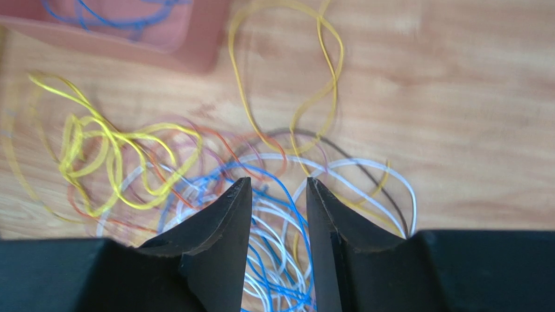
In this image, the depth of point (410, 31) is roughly 23.0 centimetres.
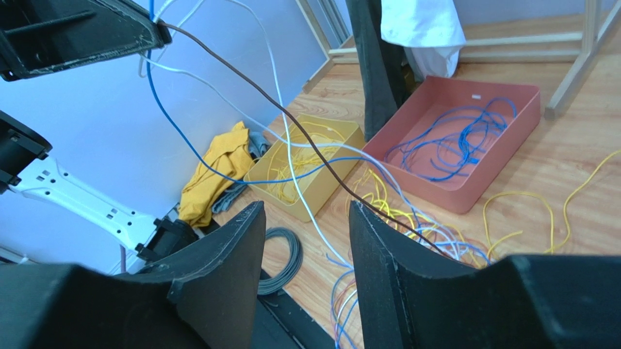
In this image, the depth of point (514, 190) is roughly 41.3 centimetres.
